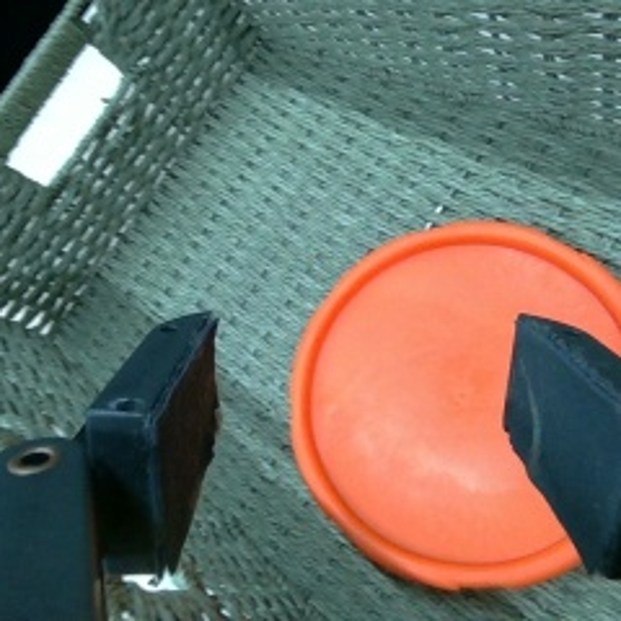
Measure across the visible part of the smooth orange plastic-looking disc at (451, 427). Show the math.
Actual size ≈ 14.8 cm
Endpoints: (383, 565), (546, 235)
Size in the image = √((546 − 383)² + (565 − 235)²) = 368 px
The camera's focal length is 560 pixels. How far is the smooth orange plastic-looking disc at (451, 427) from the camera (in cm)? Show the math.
Distance from the camera = focal length × actual size / size in the image = 560 × 14.8 / 368 = 22.5 cm
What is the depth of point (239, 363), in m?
0.306
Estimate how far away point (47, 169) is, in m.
0.468
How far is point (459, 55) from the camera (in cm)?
26.8
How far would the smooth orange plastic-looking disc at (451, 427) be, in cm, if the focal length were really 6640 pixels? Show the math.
Distance from the camera = focal length × actual size / size in the image = 6640 × 14.8 / 368 = 267.0 cm
